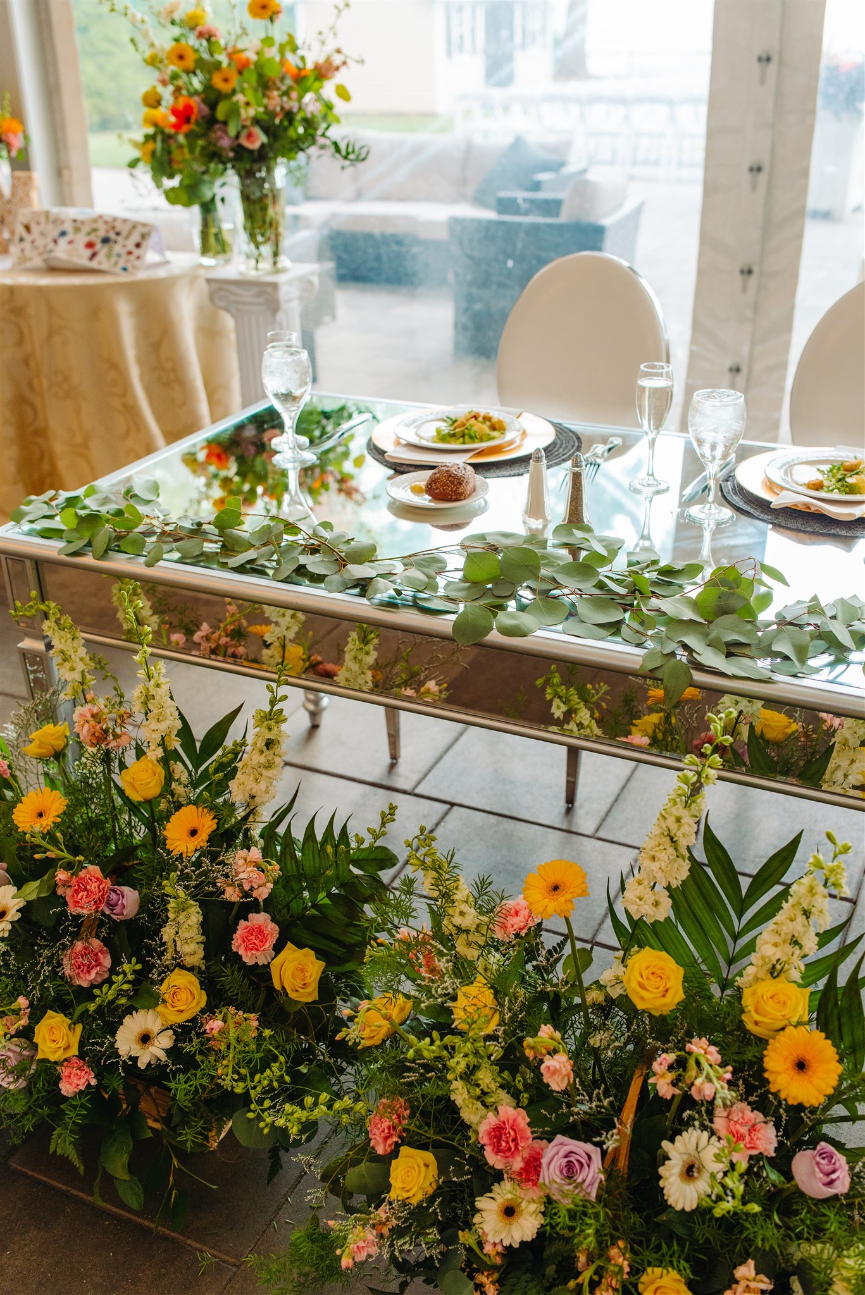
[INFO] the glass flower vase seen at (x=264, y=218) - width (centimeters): 9.5
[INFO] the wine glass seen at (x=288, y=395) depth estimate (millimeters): 2745
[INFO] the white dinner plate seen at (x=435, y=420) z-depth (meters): 2.995
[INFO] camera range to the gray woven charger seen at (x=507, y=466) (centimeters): 280.3
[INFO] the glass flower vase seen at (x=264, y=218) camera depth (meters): 4.089
